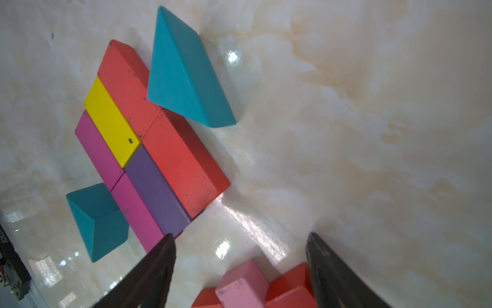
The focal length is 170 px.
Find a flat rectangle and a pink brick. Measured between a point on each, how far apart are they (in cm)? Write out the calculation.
Flat rectangle: pixel (149, 159), depth: about 11.6 cm
Pink brick: pixel (242, 282), depth: about 10.1 cm
Gap in the image plane: about 9.2 cm
Depth gap = 11.6 - 10.1 = 1.5 cm
Distance = sqrt(gap in the image plane^2 + depth gap^2) = sqrt(9.2^2 + 1.5^2) = 9.3 cm
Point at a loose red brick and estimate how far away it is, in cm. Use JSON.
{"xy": [290, 290], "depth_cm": 9.2}
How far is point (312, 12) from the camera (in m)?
0.081
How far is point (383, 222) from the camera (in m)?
0.082
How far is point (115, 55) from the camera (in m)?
0.114
